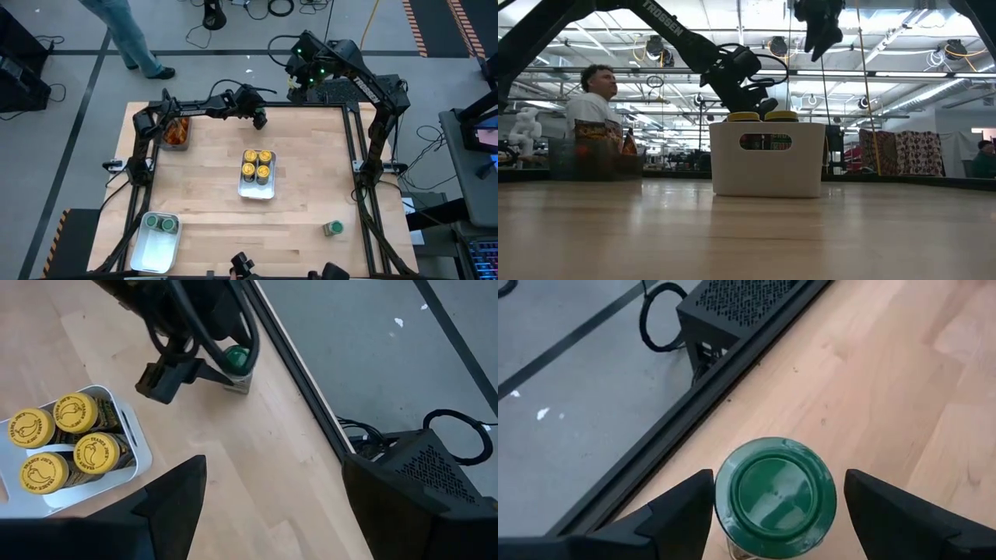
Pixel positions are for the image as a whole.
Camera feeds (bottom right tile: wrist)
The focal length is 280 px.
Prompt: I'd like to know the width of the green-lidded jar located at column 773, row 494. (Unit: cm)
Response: approx. 4.2 centimeters

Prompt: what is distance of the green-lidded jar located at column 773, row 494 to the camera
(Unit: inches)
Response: approx. 3.8 inches

